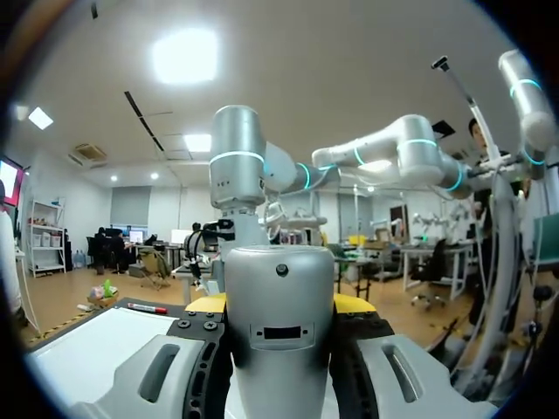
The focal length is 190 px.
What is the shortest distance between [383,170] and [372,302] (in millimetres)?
3133

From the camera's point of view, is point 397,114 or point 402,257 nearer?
point 397,114

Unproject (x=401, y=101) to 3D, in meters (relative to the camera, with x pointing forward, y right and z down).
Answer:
(1.690, 1.515, -1.479)

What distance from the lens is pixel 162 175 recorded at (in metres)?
3.82

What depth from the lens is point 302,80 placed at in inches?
64.32

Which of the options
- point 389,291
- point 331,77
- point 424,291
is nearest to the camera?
point 331,77

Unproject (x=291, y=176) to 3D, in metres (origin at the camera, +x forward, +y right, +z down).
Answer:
(0.409, 0.016, -0.088)

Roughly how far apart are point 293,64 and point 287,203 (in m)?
3.69

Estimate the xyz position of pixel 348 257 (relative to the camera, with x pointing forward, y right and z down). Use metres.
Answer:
(2.127, 0.793, 0.514)

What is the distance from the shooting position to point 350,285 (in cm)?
316.2

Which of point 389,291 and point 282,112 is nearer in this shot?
point 282,112

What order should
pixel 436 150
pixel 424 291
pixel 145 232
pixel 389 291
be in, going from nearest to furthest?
pixel 436 150 → pixel 424 291 → pixel 389 291 → pixel 145 232

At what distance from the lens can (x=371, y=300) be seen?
238.5 cm

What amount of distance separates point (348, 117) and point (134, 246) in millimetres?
5497

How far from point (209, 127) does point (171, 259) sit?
326.7 cm

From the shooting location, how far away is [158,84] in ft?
4.29

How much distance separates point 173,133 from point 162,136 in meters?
0.24

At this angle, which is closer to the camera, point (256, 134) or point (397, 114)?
point (256, 134)

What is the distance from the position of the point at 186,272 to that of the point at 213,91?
6.394 ft

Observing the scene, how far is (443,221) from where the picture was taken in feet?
7.92

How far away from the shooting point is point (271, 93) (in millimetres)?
1858

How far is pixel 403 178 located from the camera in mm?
421

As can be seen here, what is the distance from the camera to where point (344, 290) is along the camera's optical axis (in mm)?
2950
